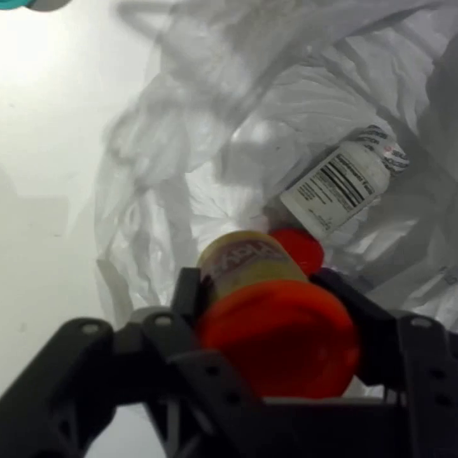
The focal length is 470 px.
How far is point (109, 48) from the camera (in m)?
0.318
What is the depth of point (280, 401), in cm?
9.9
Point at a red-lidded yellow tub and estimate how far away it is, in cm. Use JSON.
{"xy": [274, 318], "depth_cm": 12.8}
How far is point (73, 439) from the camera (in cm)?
9.8
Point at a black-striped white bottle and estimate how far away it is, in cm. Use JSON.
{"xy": [339, 184], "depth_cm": 32.4}
